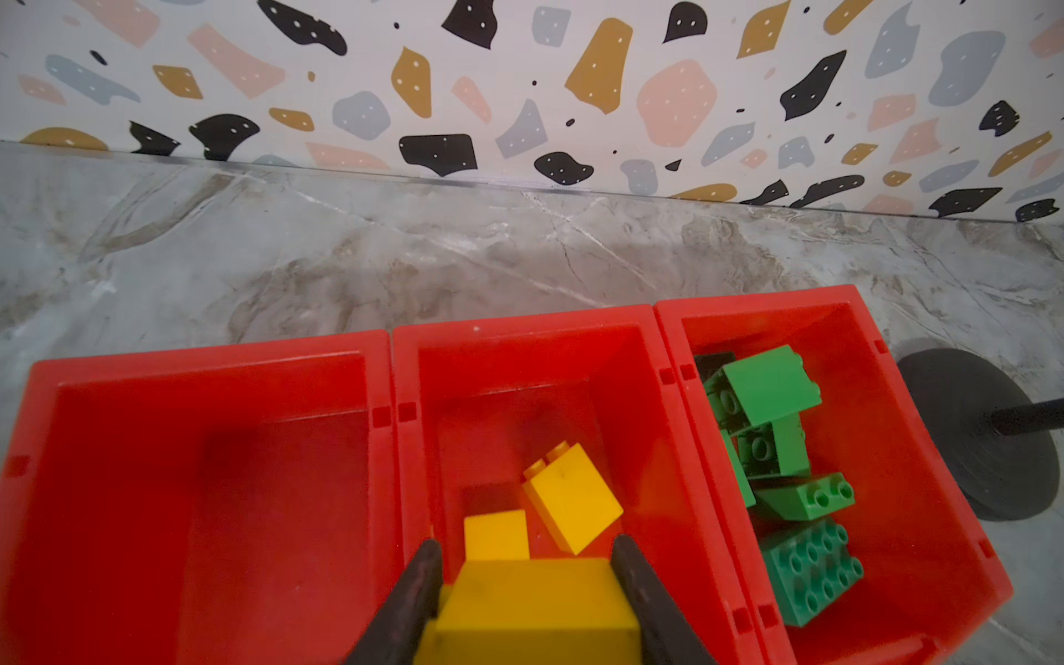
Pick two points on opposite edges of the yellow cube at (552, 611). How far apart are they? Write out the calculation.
Real span: about 3.7 cm
Edge pixels: (441, 611), (633, 611)
Span in the image = 633 - 441 = 192 px
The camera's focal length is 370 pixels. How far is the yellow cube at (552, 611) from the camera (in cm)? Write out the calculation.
Distance = focal length * real span / span in the image = 370 * 3.7 / 192 = 7.1 cm
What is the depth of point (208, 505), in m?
0.19
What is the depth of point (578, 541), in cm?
17.8
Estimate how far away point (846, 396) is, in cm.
20.1
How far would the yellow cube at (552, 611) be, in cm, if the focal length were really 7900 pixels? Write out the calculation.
Distance = focal length * real span / span in the image = 7900 * 3.7 / 192 = 152.2 cm
